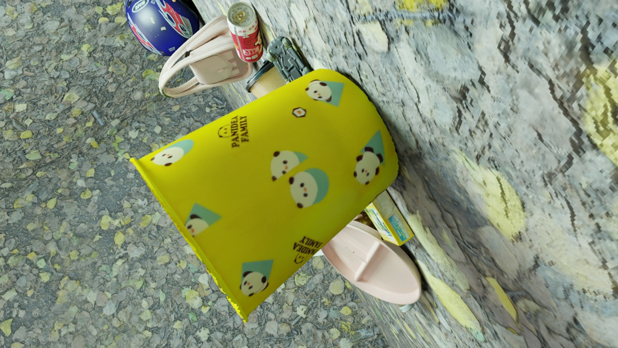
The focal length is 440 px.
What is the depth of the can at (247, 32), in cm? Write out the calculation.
Edge pixels: (238, 2), (252, 62)
Actual size ~ 11.7 cm
Apparent size = sqrt((252 - 238)**2 + (62 - 2)**2) = 62 px
Distance = focal length * actual size / apparent size = 440 * 11.7 / 62 = 83.0 cm
